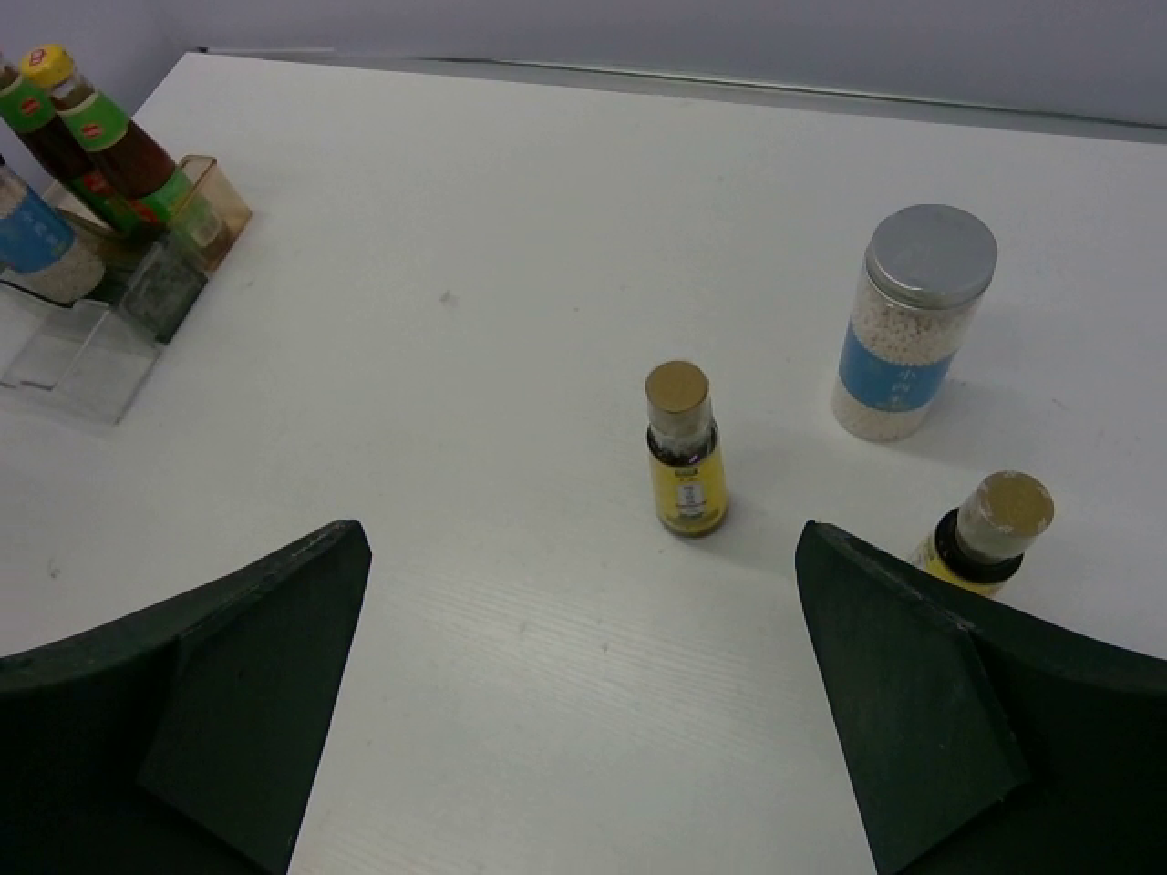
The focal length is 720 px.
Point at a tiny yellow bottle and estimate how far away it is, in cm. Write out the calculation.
Position in the image: (688, 452)
Edges: (649, 453), (718, 444)
Span in pixels = sqrt((718 - 649)^2 + (453 - 444)^2) = 70 px
True span: about 3.4 cm
Depth = focal length * true span / span in pixels = 720 * 3.4 / 70 = 35.0 cm
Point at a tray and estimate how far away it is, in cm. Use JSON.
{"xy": [84, 356], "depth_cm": 54.1}
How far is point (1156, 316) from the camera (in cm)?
46.0
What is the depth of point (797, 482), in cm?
45.2
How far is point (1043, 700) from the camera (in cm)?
6.7
